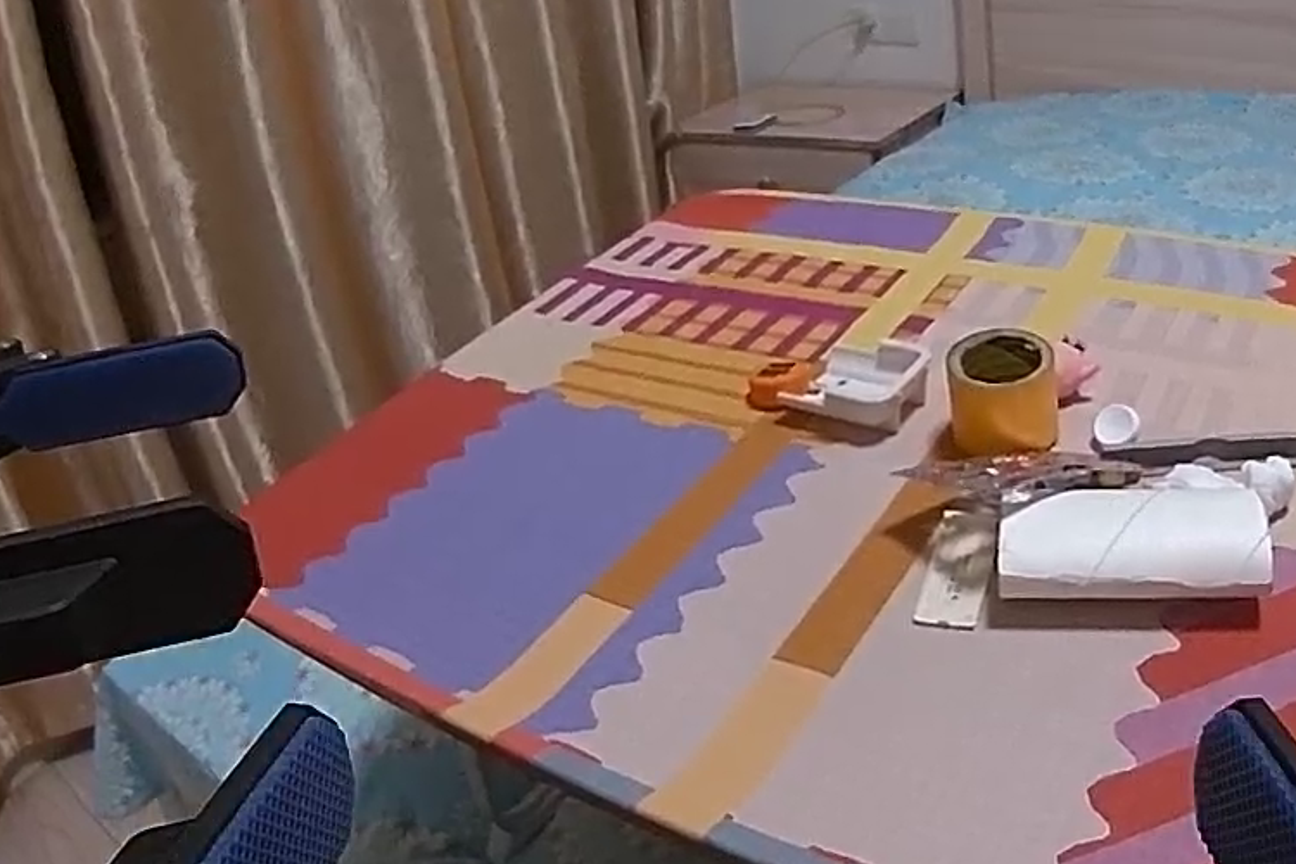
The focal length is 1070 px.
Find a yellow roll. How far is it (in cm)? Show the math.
Pixel: (999, 377)
Opposite edges: (949, 397), (1058, 387)
Span in pixels = √((1058 - 949)² + (397 - 387)²) = 109 px
Real span ≈ 4.6 cm
Distance = focal length × real span / span in pixels = 1070 × 4.6 / 109 = 45.2 cm
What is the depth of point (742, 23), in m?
2.430
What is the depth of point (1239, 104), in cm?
183.8
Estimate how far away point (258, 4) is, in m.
1.337
